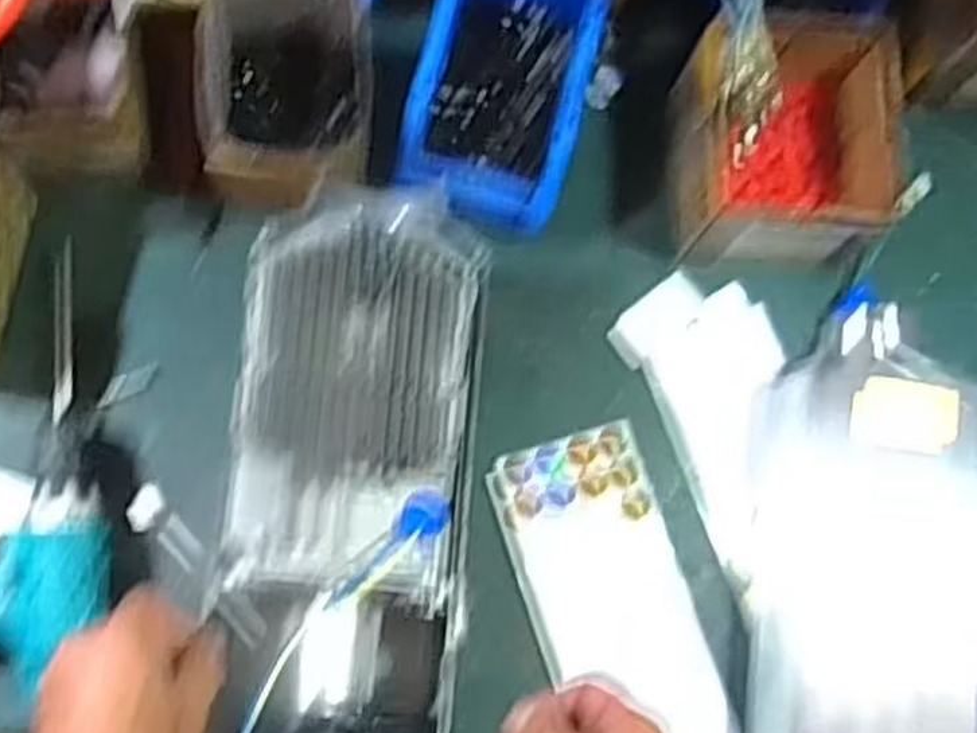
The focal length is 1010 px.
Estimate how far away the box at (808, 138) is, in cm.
73.9
